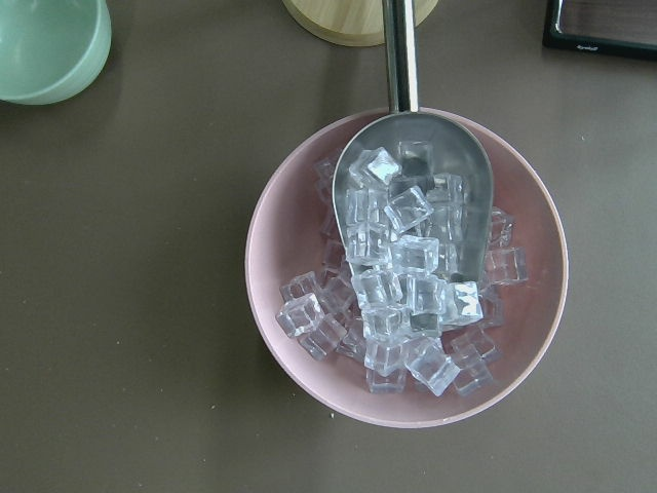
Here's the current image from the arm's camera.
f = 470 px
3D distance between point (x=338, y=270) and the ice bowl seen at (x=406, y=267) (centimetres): 7
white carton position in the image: No white carton in view.
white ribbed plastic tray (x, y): Not in view.
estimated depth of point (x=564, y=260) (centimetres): 29
